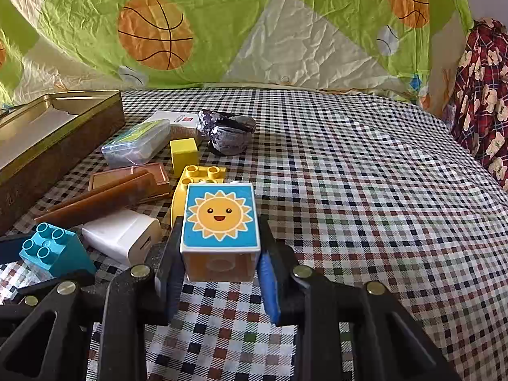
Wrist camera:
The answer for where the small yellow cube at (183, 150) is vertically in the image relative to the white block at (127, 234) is up.
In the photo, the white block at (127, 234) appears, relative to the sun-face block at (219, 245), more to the left.
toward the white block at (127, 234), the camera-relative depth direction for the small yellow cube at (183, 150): closer
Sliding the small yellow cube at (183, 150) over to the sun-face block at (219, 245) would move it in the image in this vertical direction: down.
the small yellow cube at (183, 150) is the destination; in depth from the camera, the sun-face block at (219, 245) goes farther
